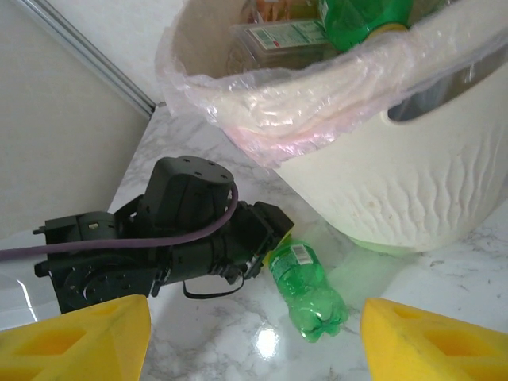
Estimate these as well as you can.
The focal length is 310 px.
Horizontally, the bin at (405, 186) is offset from the gripper to the right.
The horizontal offset in the image from the tool tip to the green bottle at (318, 309) is 2.5 inches to the right.
The fingertips would draw level with the bin at (405, 186) after a forward move of 5.5 inches.
Along where the gripper points, the separation between its tips and the green bottle at (318, 309) is 6.8 inches.
